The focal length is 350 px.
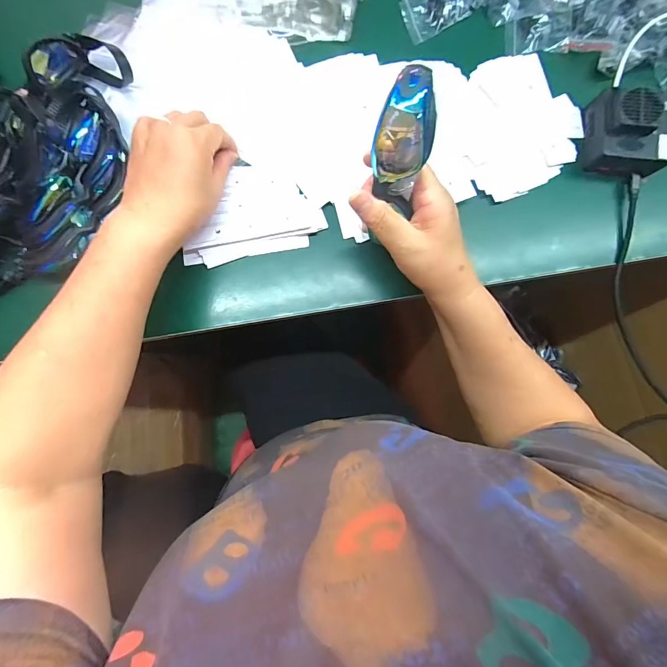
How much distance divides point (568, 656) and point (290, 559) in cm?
15.0

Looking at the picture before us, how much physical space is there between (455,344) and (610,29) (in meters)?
0.383

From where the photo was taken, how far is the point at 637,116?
0.343m

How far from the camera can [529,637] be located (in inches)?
6.12

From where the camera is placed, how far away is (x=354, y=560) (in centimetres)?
21.3

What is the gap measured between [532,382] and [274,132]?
37.6cm

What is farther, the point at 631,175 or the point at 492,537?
the point at 631,175

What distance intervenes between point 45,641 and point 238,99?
476 mm

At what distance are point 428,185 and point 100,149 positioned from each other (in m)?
0.333

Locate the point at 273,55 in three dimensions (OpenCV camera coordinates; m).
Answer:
(-0.071, -0.326, 0.389)

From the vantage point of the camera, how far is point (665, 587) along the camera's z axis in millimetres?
151

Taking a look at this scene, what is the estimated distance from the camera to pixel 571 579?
163 mm

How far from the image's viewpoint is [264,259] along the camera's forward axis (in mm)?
375

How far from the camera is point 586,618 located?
0.155 meters

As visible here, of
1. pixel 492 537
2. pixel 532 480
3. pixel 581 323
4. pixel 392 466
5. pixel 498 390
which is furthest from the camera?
pixel 581 323

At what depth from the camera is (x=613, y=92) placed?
0.356m

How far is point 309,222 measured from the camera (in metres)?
0.365

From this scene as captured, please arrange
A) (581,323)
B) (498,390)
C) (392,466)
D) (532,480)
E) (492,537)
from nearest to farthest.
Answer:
(492,537) → (532,480) → (392,466) → (498,390) → (581,323)

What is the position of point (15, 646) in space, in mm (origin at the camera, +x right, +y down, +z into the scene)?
(-154, 151, 173)

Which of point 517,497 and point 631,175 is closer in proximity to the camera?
point 517,497

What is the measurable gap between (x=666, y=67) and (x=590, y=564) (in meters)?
0.516

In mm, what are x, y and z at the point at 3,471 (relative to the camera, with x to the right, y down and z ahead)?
(-212, 88, 222)

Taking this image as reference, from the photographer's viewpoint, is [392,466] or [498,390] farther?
[498,390]
